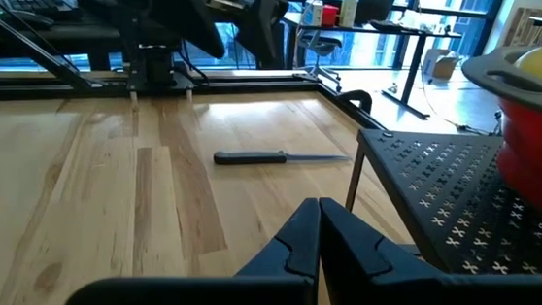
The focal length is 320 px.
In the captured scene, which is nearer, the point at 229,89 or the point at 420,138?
the point at 420,138

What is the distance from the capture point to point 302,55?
347.2 centimetres

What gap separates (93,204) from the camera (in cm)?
36.9

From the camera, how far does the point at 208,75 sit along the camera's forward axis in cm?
78.3

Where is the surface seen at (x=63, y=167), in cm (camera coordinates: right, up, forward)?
(-27.0, -2.0, 42.7)

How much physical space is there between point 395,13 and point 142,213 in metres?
3.258

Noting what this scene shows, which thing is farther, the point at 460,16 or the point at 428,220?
the point at 460,16

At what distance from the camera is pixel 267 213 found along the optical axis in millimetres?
375

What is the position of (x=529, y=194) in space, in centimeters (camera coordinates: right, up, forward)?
(15.3, -2.5, 17.4)

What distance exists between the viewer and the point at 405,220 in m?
0.183

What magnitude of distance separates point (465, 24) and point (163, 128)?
5.335 meters

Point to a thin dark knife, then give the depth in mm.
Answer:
[267, 157], 472 mm

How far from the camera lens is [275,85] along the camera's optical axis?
762 millimetres

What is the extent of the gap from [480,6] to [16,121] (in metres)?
5.646

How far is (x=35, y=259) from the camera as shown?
29.8 cm

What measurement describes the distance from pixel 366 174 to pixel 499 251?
31.6 cm

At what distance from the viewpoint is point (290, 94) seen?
2.486 feet

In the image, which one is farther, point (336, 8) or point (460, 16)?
point (460, 16)
